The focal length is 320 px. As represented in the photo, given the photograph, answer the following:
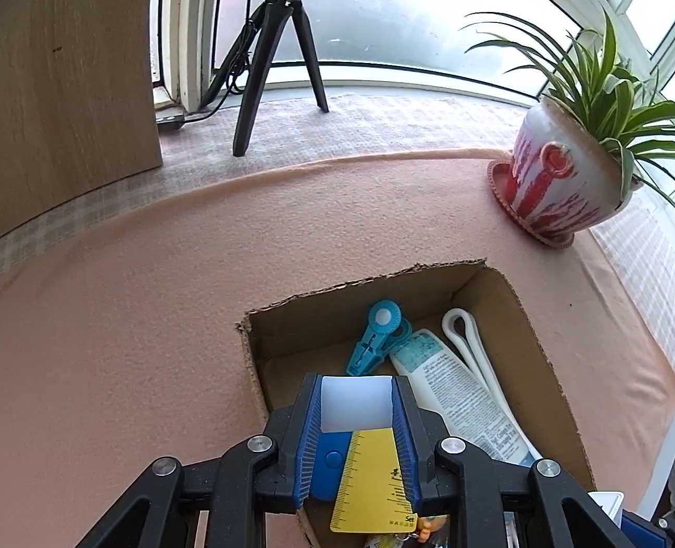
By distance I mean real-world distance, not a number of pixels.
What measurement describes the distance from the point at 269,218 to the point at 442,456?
0.24 m

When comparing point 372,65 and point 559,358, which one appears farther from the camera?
point 372,65

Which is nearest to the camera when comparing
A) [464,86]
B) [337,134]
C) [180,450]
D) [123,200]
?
[180,450]

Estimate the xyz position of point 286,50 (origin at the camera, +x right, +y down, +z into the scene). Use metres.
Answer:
(-0.086, -0.359, 0.418)

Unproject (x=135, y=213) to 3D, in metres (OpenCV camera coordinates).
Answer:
(-0.183, -0.058, 0.245)

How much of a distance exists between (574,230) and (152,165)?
49.2 cm

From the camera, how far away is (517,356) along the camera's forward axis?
7.91 inches

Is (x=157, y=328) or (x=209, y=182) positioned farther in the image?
(x=209, y=182)

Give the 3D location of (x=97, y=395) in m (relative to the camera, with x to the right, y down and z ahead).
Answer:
(-0.165, 0.078, 0.161)

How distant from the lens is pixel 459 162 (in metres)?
0.39

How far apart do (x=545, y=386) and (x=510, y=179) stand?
0.27m

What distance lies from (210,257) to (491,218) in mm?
304

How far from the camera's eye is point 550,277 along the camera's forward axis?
1.042 ft

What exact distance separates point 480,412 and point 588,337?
0.23 meters

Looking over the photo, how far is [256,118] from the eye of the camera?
354 millimetres

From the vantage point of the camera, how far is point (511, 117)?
1.884 feet

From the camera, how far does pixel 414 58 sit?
49.2 centimetres

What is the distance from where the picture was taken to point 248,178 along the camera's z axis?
0.29 meters

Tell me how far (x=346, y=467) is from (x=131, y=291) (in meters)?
0.20

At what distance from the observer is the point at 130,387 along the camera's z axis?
6.78 inches

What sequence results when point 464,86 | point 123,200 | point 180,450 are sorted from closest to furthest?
point 180,450
point 123,200
point 464,86

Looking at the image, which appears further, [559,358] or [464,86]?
[464,86]

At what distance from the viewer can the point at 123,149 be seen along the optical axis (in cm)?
24.6
